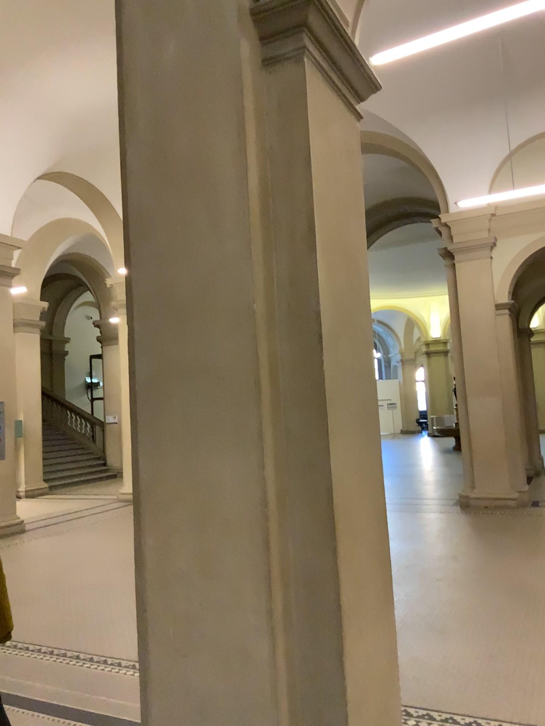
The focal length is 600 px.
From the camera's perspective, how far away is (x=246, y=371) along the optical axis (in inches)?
83.7

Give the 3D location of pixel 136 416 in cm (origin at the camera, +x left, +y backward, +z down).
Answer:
(52, -233, 24)

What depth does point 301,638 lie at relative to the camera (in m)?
2.09

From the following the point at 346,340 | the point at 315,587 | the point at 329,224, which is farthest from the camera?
the point at 346,340

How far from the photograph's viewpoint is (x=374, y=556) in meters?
2.47

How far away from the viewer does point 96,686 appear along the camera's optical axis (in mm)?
3721

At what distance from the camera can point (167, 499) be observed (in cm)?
223

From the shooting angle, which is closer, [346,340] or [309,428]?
[309,428]

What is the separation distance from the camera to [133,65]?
242 cm

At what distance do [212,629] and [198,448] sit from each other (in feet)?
2.08

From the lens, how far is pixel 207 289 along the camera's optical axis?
7.22 ft

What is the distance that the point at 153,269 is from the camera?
2328mm

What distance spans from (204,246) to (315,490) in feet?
3.21

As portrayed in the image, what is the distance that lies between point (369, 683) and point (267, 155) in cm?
209

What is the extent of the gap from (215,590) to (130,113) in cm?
185

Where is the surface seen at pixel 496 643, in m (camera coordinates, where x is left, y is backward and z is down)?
(-1.50, -4.00, 1.92)

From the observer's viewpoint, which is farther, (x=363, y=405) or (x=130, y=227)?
(x=363, y=405)

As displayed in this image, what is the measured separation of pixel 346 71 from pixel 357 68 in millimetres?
75

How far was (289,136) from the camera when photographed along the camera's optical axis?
232 cm

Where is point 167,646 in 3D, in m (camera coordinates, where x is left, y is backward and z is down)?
(0.38, -2.19, 1.06)

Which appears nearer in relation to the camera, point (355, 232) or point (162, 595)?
point (162, 595)

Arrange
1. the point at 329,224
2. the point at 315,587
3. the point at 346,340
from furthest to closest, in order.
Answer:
the point at 346,340 → the point at 329,224 → the point at 315,587

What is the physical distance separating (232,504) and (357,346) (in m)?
0.88
